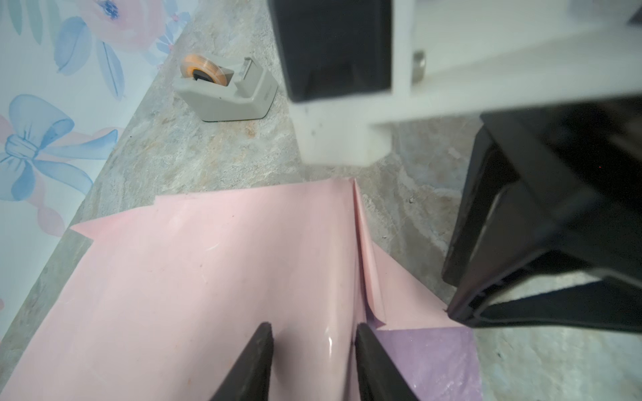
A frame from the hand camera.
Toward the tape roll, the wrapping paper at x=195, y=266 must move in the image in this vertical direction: up.
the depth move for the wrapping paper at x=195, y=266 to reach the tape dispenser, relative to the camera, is farther
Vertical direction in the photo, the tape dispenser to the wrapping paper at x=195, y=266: down.
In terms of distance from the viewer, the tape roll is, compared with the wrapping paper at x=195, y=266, farther.
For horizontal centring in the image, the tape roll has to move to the right.
